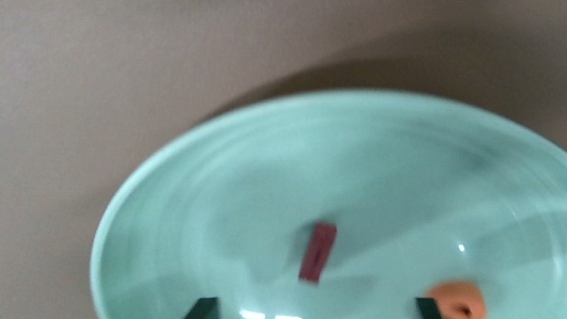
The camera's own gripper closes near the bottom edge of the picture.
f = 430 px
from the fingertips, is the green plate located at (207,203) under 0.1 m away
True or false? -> True
